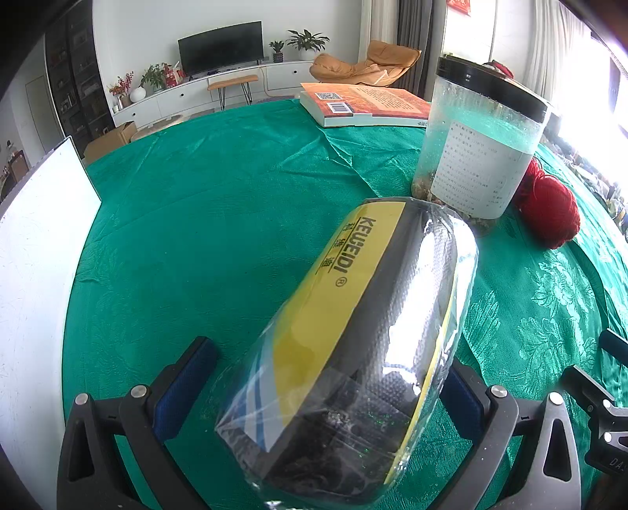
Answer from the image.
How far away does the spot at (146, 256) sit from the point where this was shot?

Roughly 0.14 m.

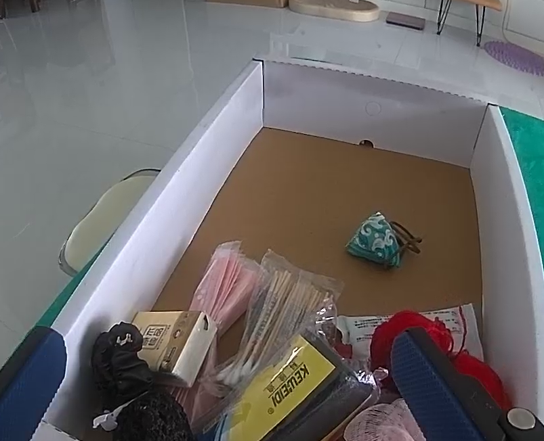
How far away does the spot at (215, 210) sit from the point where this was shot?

Roughly 0.44 m.

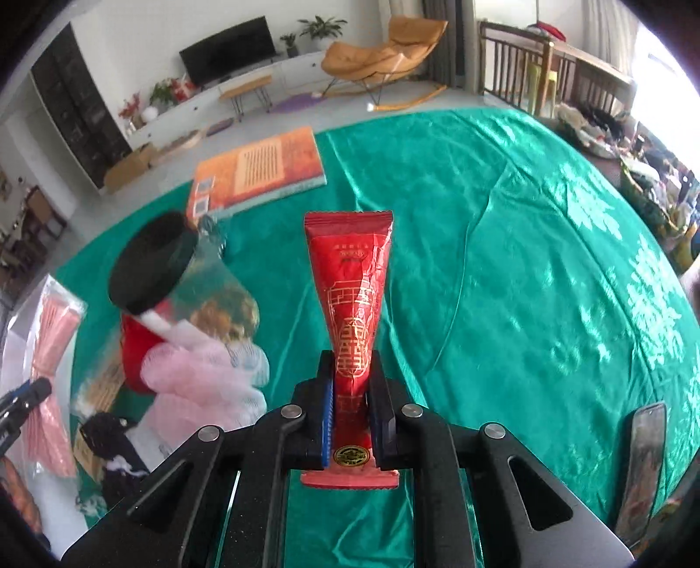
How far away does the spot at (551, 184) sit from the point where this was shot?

Roughly 0.26 m.

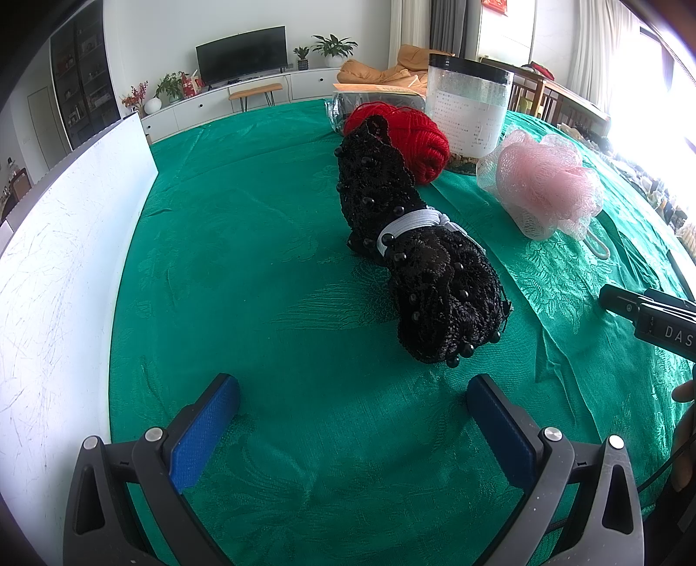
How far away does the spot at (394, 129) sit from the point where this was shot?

Roughly 0.18 m.

